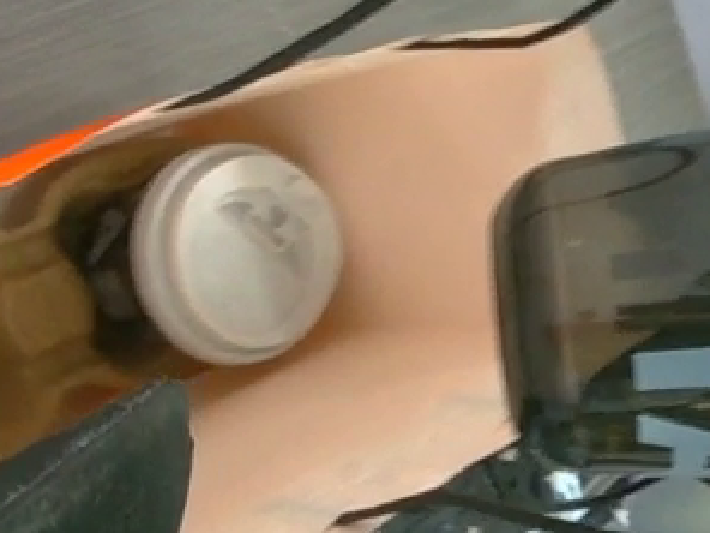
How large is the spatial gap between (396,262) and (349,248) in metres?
0.030

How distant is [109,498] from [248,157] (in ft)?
1.017

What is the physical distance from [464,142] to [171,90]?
0.221m

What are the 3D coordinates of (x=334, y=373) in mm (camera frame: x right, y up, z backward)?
(-7, -44, -433)

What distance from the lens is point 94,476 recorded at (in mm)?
116

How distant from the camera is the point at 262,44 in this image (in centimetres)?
58.0

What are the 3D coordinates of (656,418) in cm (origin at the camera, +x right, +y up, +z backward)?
(5.5, -2.8, -18.5)

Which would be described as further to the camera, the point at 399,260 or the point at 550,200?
the point at 399,260

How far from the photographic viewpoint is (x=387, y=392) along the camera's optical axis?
39.0 centimetres

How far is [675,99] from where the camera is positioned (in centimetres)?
81.6

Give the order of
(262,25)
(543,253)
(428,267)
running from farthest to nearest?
1. (262,25)
2. (428,267)
3. (543,253)

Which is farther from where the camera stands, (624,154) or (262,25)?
(262,25)

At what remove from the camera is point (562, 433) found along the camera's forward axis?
0.193 meters

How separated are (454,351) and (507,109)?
0.099m

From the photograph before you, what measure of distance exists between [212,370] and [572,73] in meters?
0.217

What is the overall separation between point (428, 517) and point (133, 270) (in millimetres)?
269

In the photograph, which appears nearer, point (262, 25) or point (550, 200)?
point (550, 200)

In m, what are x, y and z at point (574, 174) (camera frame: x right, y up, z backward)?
(0.043, 0.018, -0.199)

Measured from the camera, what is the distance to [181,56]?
1.800 feet

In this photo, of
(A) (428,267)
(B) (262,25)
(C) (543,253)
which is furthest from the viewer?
(B) (262,25)

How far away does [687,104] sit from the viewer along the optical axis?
2.708ft

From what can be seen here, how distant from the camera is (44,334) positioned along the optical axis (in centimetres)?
45.0

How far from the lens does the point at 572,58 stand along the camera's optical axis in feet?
1.141
